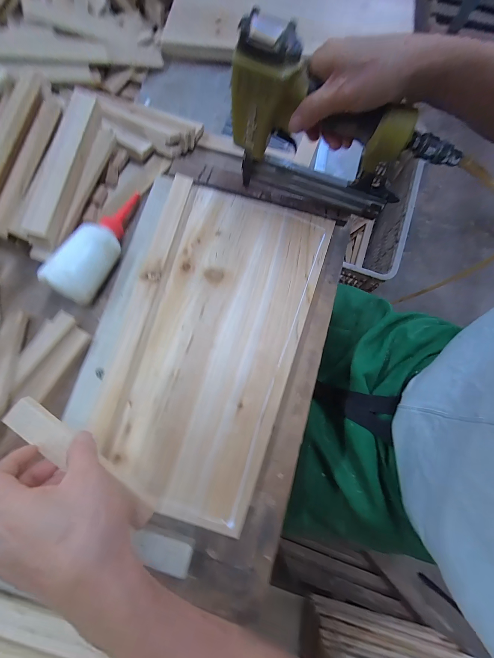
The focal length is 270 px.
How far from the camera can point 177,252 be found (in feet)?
1.237

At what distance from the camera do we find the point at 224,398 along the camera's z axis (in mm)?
336

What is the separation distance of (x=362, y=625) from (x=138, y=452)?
1.641 ft

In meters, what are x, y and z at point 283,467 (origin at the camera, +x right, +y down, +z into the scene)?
(0.044, 0.168, 0.325)

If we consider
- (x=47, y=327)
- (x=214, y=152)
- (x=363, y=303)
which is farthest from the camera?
(x=363, y=303)

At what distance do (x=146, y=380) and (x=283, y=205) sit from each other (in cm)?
31.3

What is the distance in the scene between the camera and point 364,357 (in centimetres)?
41.4

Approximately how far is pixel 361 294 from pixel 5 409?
0.557 meters

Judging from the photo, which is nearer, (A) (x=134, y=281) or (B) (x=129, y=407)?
(B) (x=129, y=407)

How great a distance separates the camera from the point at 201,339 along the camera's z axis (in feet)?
1.157

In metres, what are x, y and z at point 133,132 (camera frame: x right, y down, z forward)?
(-0.173, -0.299, 0.409)

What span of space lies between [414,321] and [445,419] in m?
0.213

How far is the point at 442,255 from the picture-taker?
1.165 meters

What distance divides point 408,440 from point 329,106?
0.371m

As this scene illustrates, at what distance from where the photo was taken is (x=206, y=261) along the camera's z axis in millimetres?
380

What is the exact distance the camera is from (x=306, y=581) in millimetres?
646

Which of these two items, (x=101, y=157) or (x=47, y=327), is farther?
(x=101, y=157)

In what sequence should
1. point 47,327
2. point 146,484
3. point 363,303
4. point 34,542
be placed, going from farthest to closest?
point 363,303 > point 47,327 > point 146,484 > point 34,542

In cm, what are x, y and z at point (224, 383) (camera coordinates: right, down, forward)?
(-2.9, 6.9, 34.1)

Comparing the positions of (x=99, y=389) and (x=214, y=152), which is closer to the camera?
(x=99, y=389)

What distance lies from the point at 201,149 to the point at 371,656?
2.705ft

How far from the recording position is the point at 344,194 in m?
0.368

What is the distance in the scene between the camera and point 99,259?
341mm
